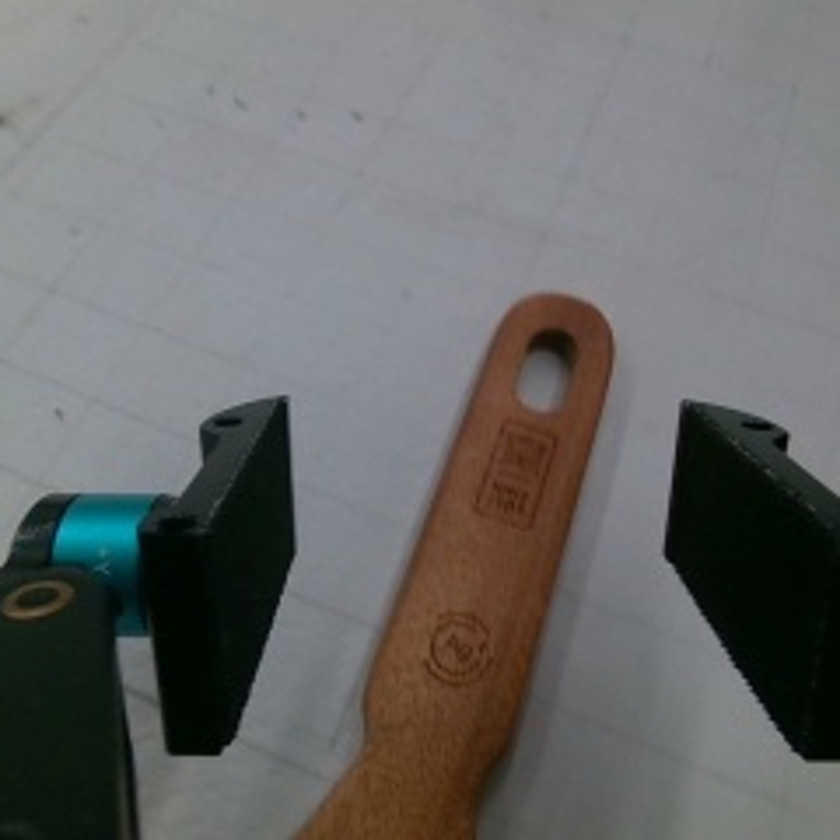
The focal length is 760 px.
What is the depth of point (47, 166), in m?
0.183
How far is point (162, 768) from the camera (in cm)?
12.4
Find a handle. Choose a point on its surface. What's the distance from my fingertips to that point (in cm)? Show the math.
Where the fingertips would meet: pixel (474, 470), depth ~ 11.4 cm
Handle: pixel (453, 666), depth ~ 12.7 cm
Ahead = object depth - fingertip depth = 12.7 - 11.4 = 1.3 cm
Right of the fingertips ~ -0.2 cm
Down from the fingertips ~ 3.4 cm
Total distance = sqrt(ahead**2 + right**2 + down**2) = sqrt(1.3**2 + (-0.2)**2 + 3.4**2) = 3.6 cm
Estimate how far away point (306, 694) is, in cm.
13.0
